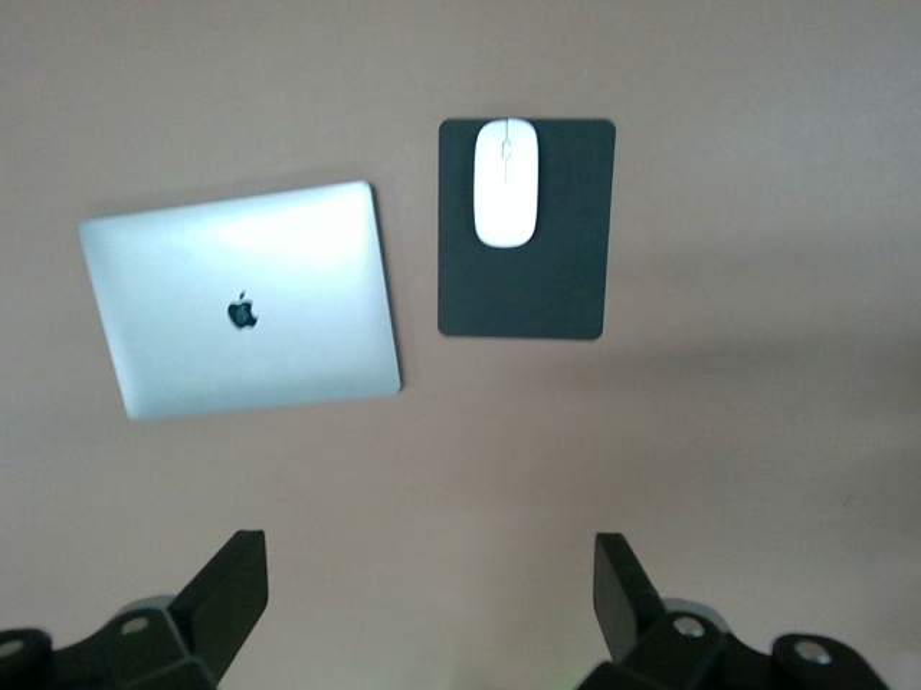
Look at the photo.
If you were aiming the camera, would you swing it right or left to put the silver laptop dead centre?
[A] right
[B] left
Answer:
[B]
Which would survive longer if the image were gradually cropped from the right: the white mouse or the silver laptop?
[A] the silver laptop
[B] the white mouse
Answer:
[A]
